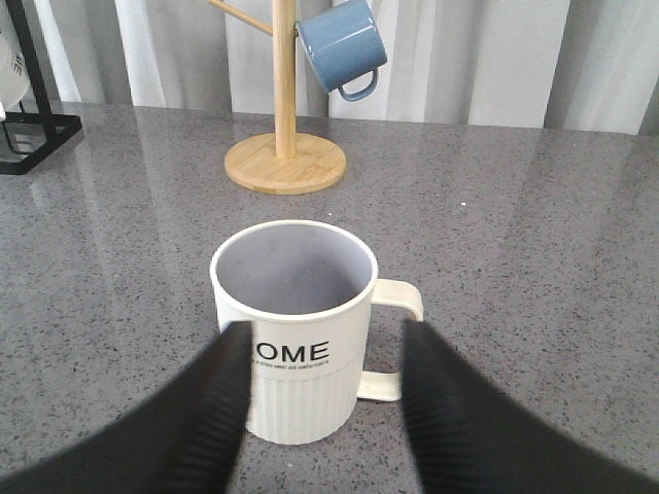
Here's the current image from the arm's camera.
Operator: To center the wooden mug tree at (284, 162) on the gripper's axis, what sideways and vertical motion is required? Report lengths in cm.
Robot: Left: 5.0 centimetres, down: 4.5 centimetres.
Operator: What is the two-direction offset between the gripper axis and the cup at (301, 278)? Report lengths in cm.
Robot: Left: 1.9 centimetres, down: 6.1 centimetres.
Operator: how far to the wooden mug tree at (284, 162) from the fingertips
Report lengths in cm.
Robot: ~43.8 centimetres.
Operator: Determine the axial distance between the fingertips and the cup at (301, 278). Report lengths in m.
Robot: ~0.178 metres.
